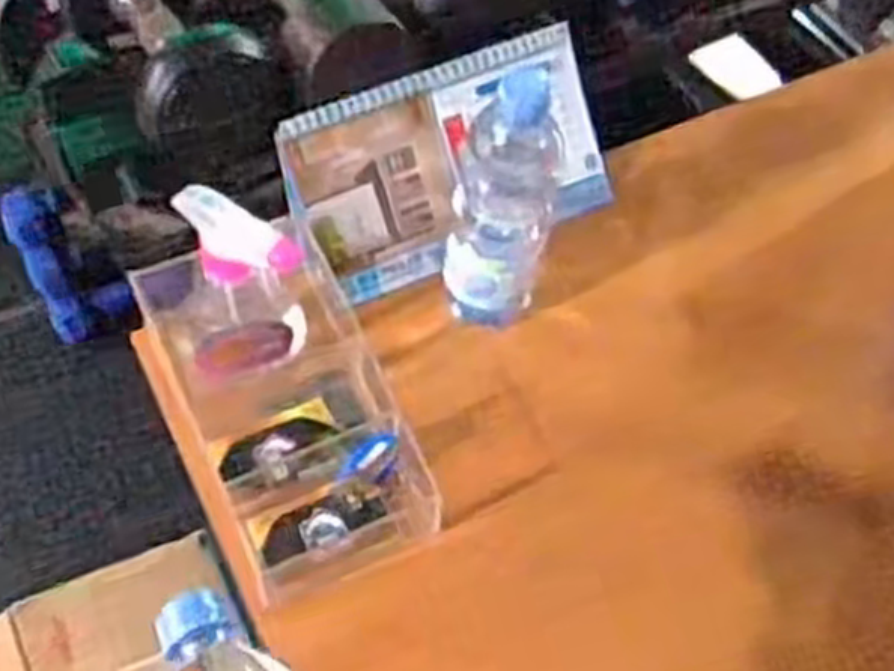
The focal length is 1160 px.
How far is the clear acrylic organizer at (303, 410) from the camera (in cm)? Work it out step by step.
Edge pixels: (188, 252), (346, 575)
True size ≈ 24.9 cm
Size in pixels = sqrt((346 - 188)^2 + (575 - 252)^2) = 360 px
Distance from the camera = focal length * true size / size in pixels = 1160 * 24.9 / 360 = 80.2 cm
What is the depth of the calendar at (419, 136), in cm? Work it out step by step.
Edge pixels: (290, 214), (589, 109)
True size ≈ 24.4 cm
Size in pixels = sqrt((589 - 290)^2 + (214 - 109)^2) = 317 px
Distance from the camera = focal length * true size / size in pixels = 1160 * 24.4 / 317 = 89.3 cm
